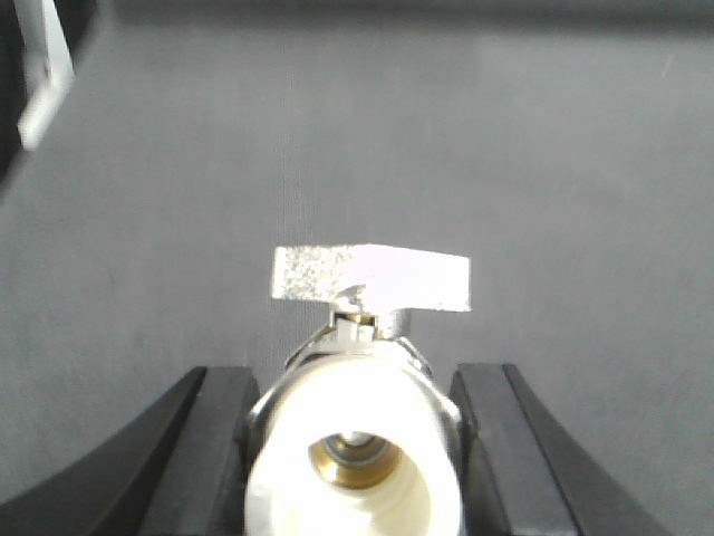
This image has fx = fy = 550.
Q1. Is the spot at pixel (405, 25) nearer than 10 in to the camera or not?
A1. No

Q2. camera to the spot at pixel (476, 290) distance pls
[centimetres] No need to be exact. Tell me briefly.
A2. Looking through the camera, the spot at pixel (476, 290) is about 47 cm away.

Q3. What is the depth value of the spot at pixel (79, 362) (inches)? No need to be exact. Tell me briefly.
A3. The estimated depth of the spot at pixel (79, 362) from the camera is 16 in.

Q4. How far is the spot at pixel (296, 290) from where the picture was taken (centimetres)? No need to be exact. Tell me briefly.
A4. Measured from the camera, the spot at pixel (296, 290) is 12 cm away.

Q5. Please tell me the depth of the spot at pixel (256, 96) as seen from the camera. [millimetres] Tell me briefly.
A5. Relative to the camera, the spot at pixel (256, 96) sits at a depth of 668 mm.

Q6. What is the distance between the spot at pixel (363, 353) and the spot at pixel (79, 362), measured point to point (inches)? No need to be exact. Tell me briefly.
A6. The distance from the spot at pixel (363, 353) to the spot at pixel (79, 362) is 14 in.

